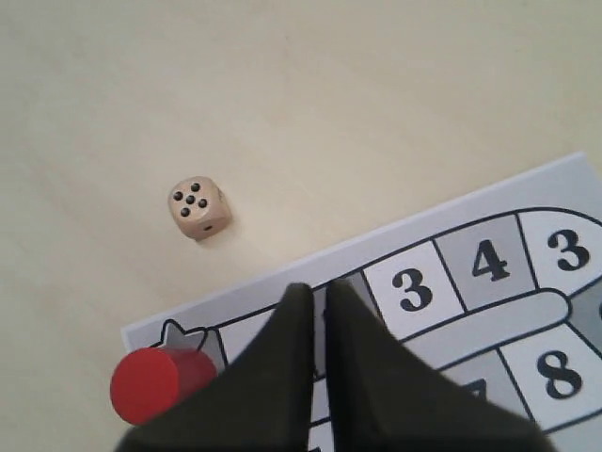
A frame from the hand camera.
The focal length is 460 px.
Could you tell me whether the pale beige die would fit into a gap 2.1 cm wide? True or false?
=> False
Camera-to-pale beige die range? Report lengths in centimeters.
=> 27.0 cm from the camera.
